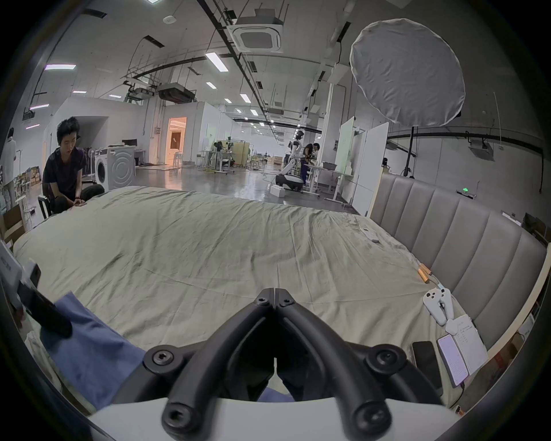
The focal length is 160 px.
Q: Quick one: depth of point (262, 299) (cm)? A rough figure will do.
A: 9
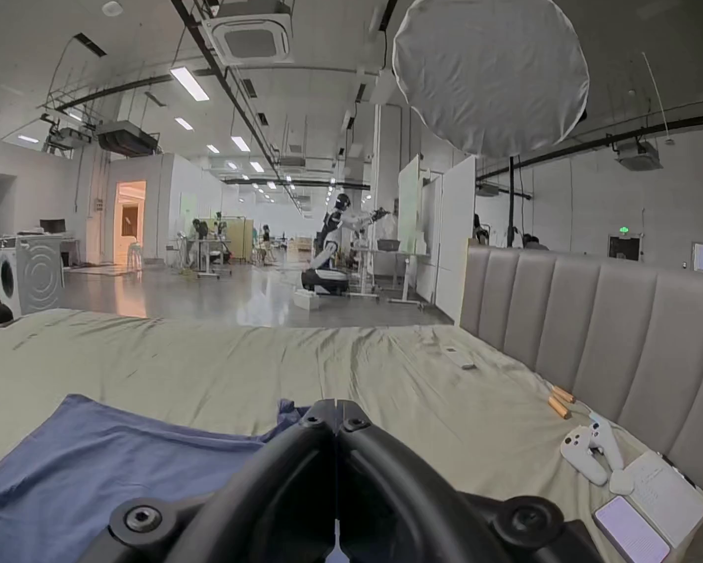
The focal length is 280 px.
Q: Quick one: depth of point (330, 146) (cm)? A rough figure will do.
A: 737
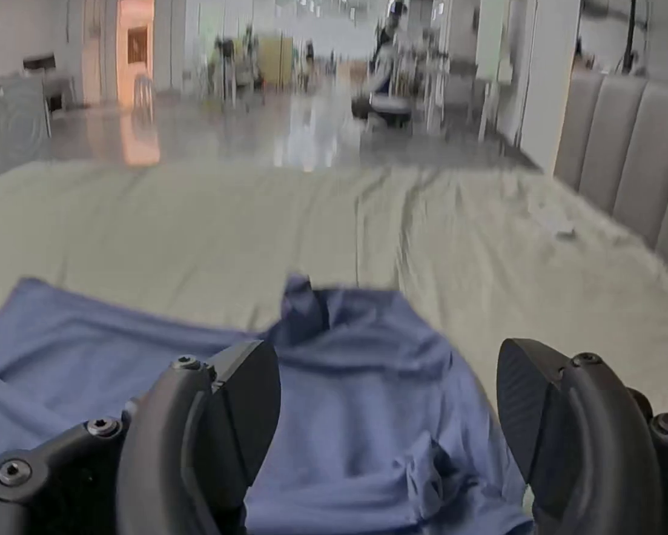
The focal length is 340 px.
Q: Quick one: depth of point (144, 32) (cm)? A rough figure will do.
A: 532
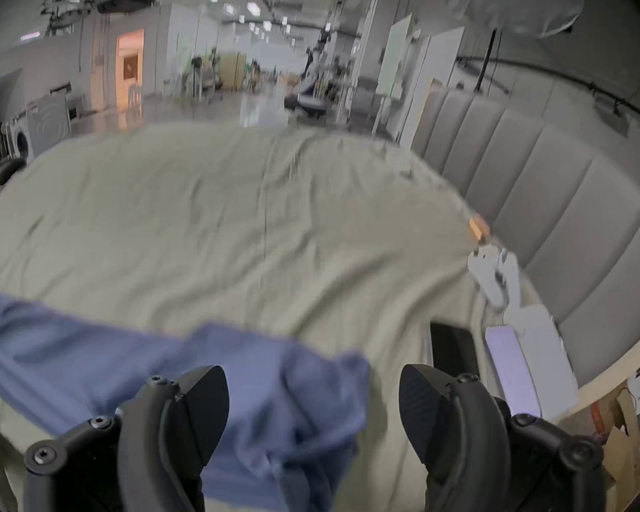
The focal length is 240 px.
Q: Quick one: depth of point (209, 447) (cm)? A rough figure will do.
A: 7
